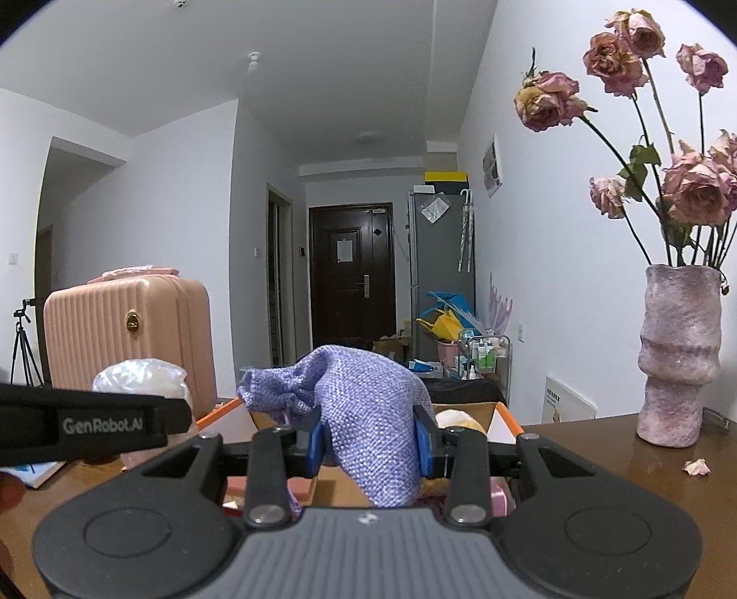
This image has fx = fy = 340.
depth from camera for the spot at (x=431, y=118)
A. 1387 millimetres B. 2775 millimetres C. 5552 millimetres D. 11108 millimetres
B
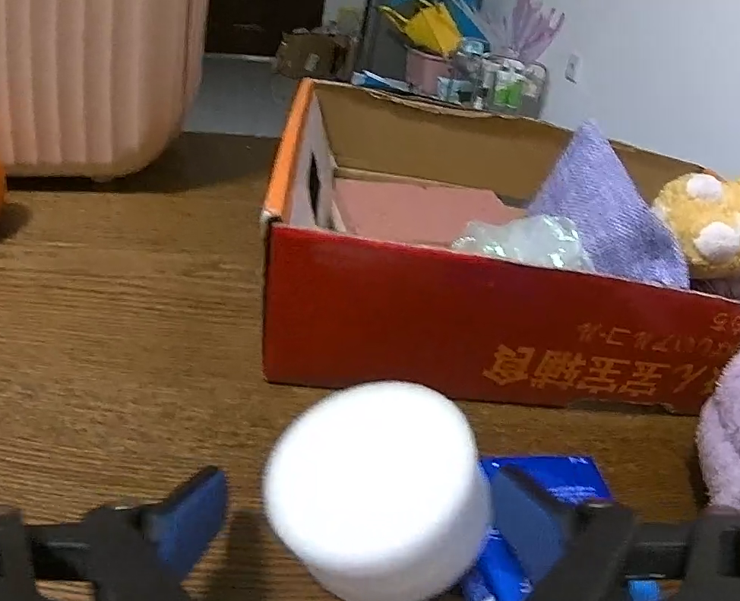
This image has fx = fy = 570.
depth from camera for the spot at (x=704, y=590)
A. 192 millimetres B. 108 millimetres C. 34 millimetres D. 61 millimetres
D
